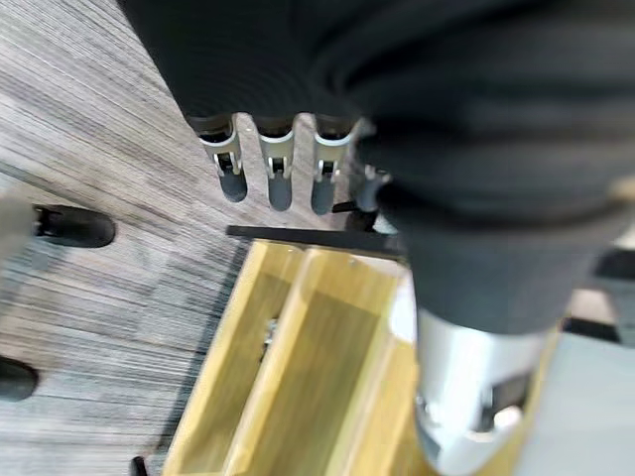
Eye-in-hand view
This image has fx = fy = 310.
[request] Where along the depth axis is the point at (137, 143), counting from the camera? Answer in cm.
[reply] Roughly 54.4 cm from the viewpoint.
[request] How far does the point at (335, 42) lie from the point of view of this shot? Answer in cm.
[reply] The depth is 4.9 cm.
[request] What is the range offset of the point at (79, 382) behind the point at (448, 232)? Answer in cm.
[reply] by 48.3 cm
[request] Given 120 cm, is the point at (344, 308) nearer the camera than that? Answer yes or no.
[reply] yes
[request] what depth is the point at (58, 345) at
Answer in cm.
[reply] The point at (58, 345) sits about 51.6 cm away.
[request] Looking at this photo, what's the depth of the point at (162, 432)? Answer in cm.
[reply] I'd estimate 63.9 cm.
